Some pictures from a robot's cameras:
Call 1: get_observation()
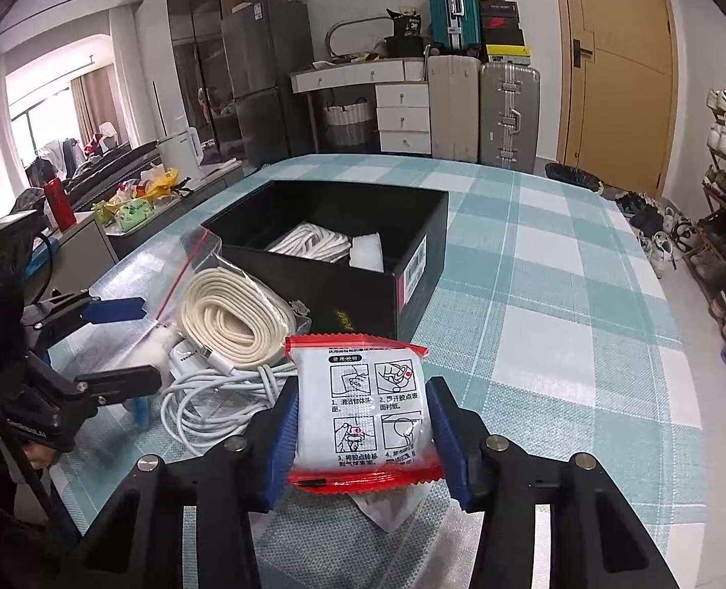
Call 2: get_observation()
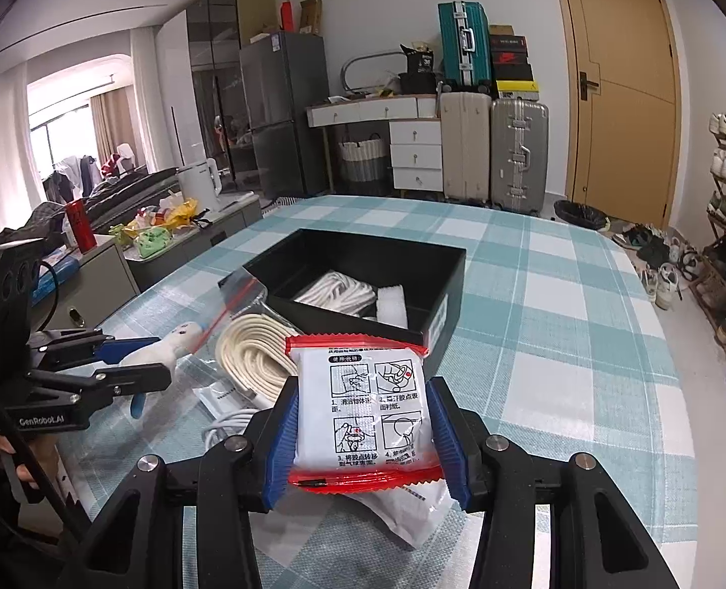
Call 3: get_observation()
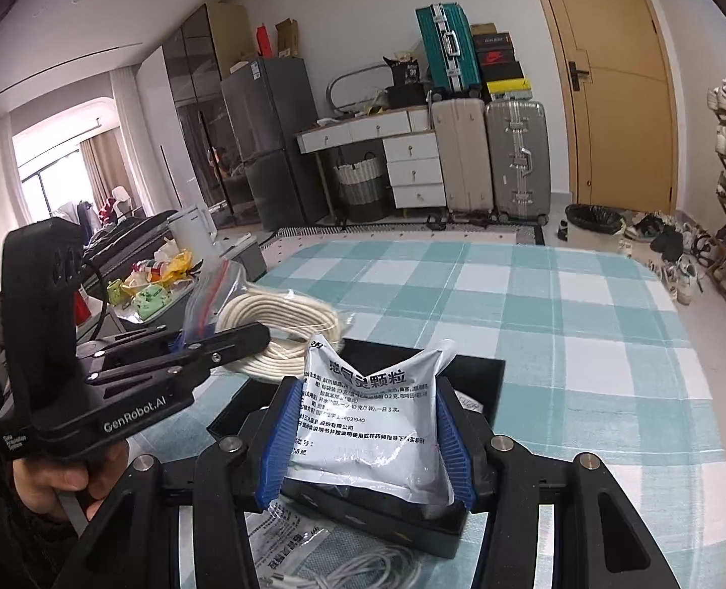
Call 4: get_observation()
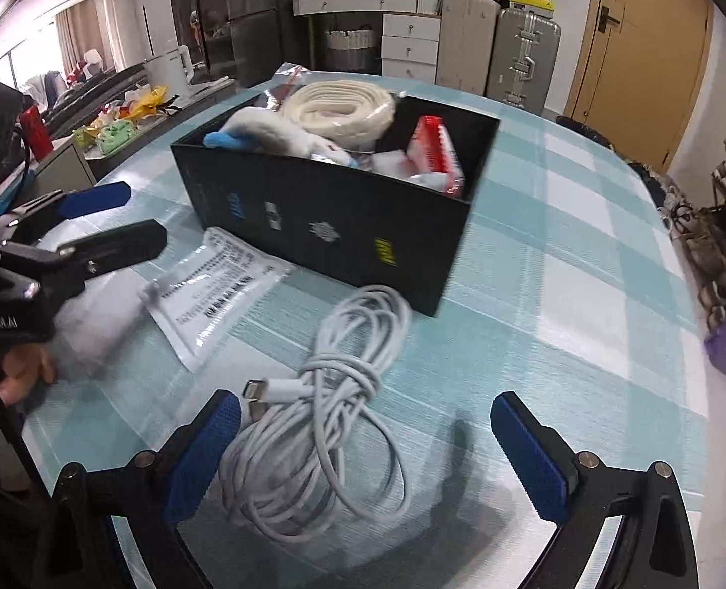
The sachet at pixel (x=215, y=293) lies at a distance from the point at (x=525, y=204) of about 24.4 centimetres.
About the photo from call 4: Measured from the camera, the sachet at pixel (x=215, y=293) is 16.2 centimetres away.
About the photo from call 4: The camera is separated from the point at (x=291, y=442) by 12.0 centimetres.
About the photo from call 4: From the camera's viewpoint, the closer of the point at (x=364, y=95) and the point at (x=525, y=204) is the point at (x=364, y=95).
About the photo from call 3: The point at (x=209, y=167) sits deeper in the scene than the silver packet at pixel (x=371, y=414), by 251.1 centimetres.
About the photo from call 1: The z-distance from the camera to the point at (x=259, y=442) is 7.8 centimetres.
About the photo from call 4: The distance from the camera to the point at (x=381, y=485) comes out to 11.1 centimetres.
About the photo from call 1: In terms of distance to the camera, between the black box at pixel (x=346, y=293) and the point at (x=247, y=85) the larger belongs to the point at (x=247, y=85).
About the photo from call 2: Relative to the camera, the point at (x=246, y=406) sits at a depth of 20.6 centimetres.
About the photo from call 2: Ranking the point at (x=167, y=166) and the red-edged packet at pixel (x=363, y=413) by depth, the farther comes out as the point at (x=167, y=166).
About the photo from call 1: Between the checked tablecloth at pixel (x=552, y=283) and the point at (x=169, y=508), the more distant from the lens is the checked tablecloth at pixel (x=552, y=283).
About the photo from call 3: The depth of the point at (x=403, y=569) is 13.7 centimetres.
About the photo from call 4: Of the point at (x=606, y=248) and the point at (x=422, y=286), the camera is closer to the point at (x=422, y=286).
